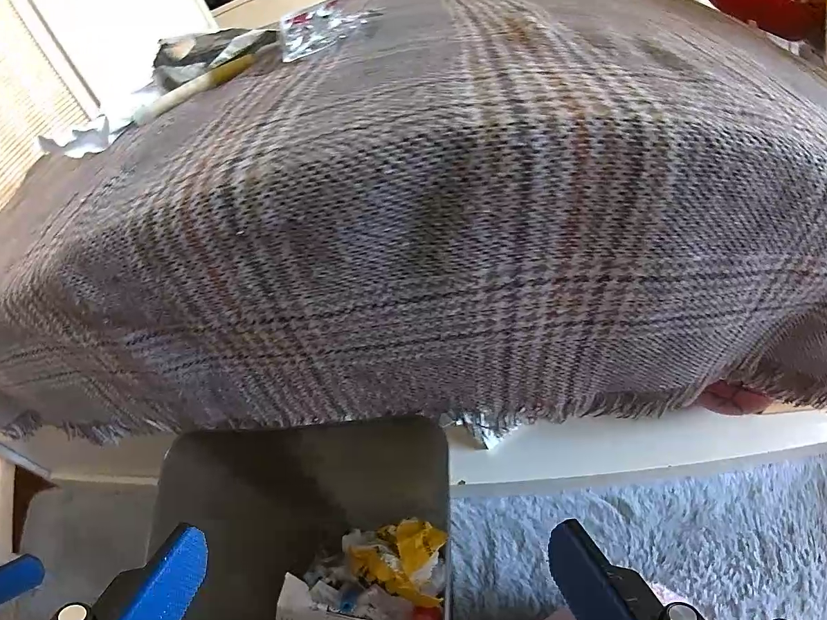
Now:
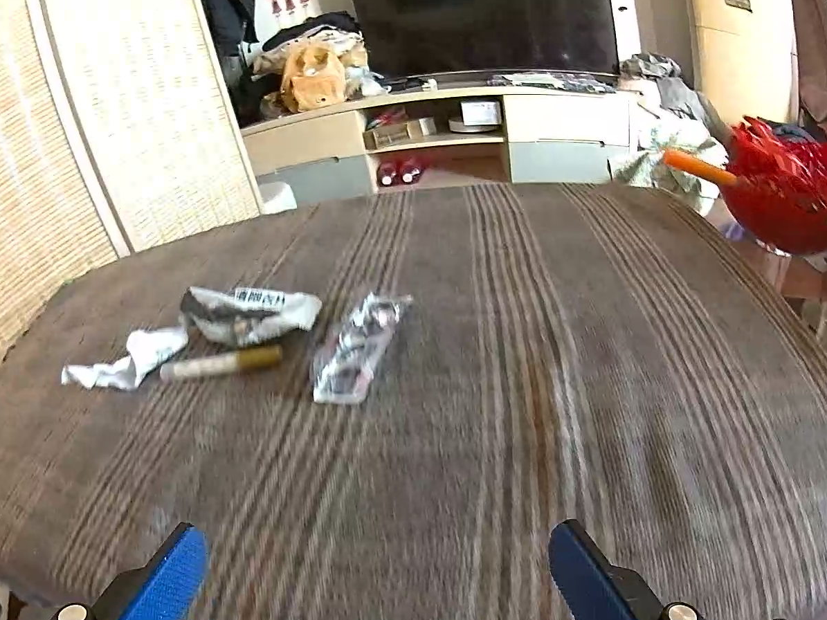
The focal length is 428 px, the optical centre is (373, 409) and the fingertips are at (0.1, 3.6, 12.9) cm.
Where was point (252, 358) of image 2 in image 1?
[224, 71]
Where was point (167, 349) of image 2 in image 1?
[142, 106]
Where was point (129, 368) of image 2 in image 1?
[104, 127]
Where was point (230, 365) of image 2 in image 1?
[203, 83]
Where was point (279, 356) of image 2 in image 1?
[250, 60]
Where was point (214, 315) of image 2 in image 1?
[187, 61]
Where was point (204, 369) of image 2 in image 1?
[178, 95]
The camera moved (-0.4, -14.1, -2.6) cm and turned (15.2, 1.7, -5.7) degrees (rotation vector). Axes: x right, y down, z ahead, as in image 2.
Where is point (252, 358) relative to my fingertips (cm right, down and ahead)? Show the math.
In image 1: (224, 71)
Lens distortion: too large to triangulate
Estimated depth ~ 28.2 cm
Right of the camera ~ -8.2 cm
Down from the camera ~ -3.5 cm
Offset = (right, down, depth) - fingertips = (-8.2, -3.5, 28.2) - (0.1, 3.6, 12.9) = (-8.3, -7.1, 15.3) cm
Is that point where the fingertips would close? no
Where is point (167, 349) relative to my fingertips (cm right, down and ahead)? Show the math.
In image 1: (142, 106)
Lens distortion: too large to triangulate
Estimated depth ~ 31.7 cm
Right of the camera ~ -16.7 cm
Down from the camera ~ -4.9 cm
Offset = (right, down, depth) - fingertips = (-16.7, -4.9, 31.7) - (0.1, 3.6, 12.9) = (-16.8, -8.5, 18.8) cm
Is that point where the fingertips would close? no
